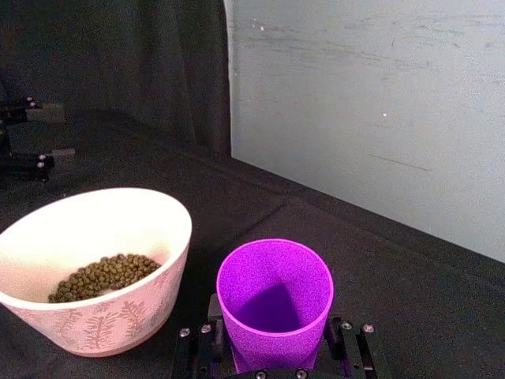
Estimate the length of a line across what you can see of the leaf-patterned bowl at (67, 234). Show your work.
Real span ≈ 13.0 cm
Edge pixels: (95, 191), (95, 356)
Span in pixels = 356 - 191 = 165 px
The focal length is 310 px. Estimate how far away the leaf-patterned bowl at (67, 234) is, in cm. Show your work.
Depth = focal length * real span / span in pixels = 310 * 13.0 / 165 = 24.4 cm
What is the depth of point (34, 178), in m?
0.280
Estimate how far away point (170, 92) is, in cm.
82.2
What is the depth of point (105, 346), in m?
0.204
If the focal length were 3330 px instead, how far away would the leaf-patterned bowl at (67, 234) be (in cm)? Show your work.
Depth = focal length * real span / span in pixels = 3330 * 13.0 / 165 = 262.4 cm
